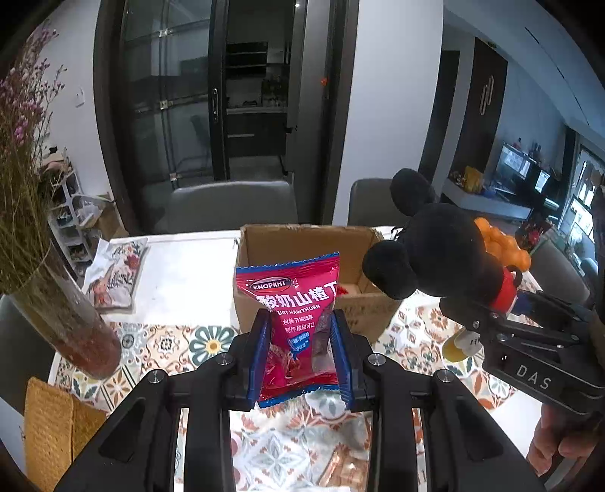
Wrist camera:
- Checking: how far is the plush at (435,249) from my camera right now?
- 4.4 in
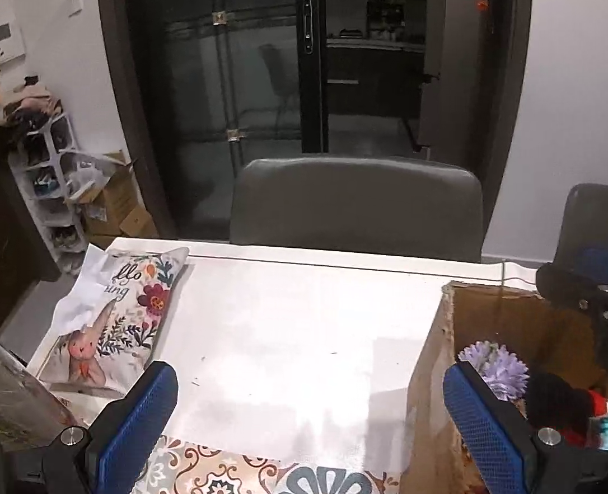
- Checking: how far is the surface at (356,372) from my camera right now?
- 13.3 in
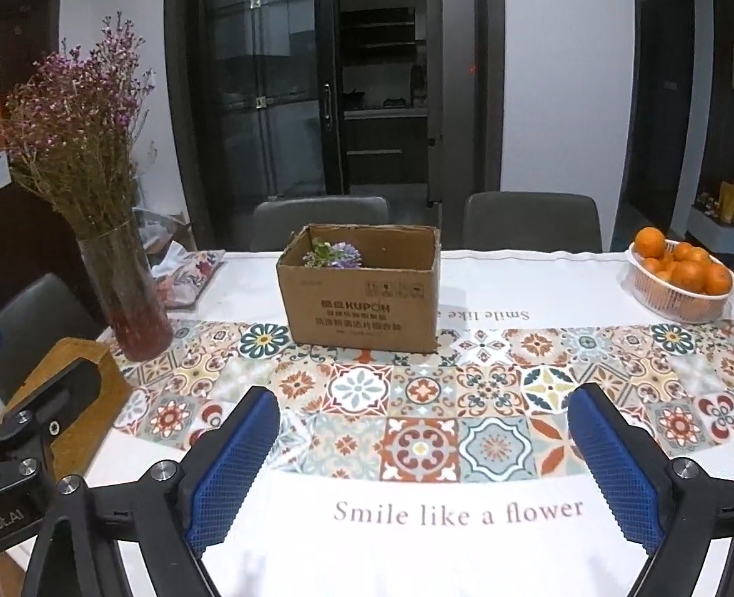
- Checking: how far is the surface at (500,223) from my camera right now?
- 35.0 in
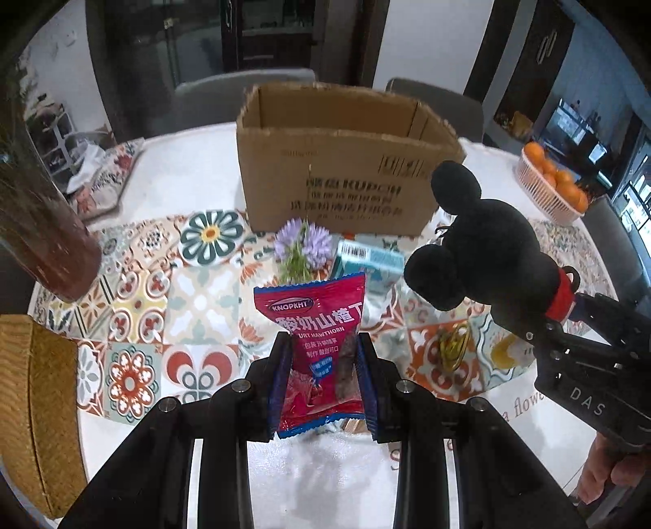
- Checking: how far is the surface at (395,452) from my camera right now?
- 7.9 in
